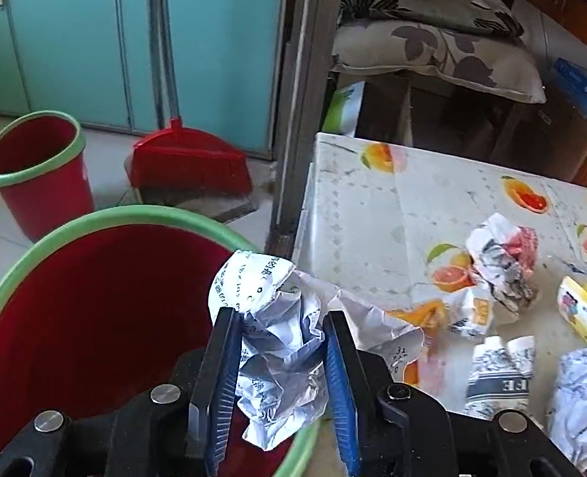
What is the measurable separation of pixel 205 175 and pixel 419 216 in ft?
2.073

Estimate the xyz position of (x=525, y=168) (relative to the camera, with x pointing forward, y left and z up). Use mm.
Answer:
(1189, -829, 237)

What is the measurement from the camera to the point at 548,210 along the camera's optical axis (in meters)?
0.400

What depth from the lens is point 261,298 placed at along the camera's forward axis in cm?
11.4

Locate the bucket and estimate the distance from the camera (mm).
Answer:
(33,281), 243 mm

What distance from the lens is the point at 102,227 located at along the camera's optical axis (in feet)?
0.878

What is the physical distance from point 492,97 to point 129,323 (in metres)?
1.138

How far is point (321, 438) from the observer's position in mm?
223

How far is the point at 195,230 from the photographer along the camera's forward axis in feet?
0.913

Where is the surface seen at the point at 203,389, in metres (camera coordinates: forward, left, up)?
(0.079, 0.019, -0.033)

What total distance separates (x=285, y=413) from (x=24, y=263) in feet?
0.752

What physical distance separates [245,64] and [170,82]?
19.9cm

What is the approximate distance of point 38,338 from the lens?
0.259m

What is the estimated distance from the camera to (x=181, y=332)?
35.1 cm

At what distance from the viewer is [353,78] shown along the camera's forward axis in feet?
2.882

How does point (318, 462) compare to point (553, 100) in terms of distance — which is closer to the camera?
point (318, 462)

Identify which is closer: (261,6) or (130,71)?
(261,6)

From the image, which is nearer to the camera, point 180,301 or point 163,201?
point 180,301
